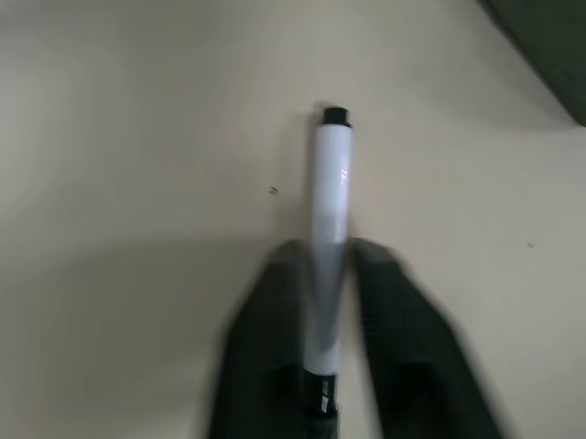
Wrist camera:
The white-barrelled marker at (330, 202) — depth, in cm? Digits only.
10.1
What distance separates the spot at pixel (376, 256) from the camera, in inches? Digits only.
3.3
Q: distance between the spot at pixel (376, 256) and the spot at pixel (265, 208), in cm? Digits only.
3.7
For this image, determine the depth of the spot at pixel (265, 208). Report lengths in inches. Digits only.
4.1
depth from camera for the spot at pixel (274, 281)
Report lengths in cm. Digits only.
7.7
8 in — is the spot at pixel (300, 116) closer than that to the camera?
Yes
